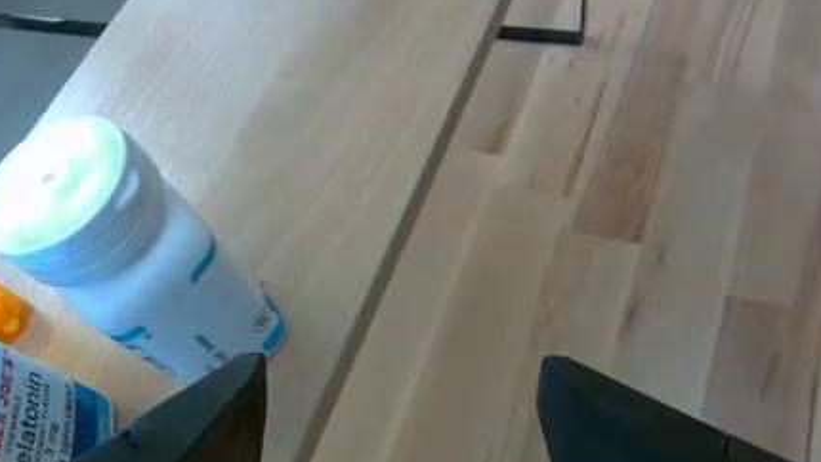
Q1. What distance along the pointing axis separates the jaws from the small white bottle located at 84,218?
A1. 3.1cm

Q2. Q: lateral offset of the small white bottle located at 84,218 from the end effector's fingertips.
A2. 6.9cm left

